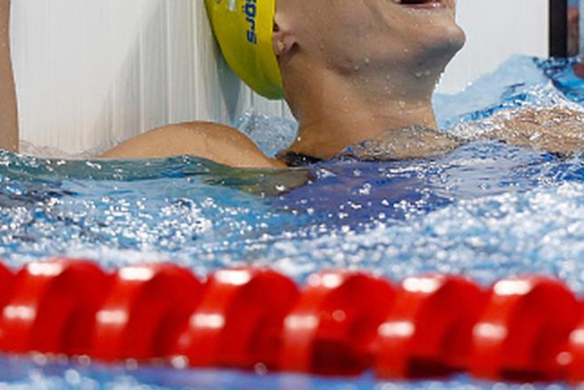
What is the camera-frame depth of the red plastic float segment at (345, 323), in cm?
1226.0
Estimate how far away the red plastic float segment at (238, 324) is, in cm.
1226.9
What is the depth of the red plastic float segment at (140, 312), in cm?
1228.3
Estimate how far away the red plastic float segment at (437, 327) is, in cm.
1224.7
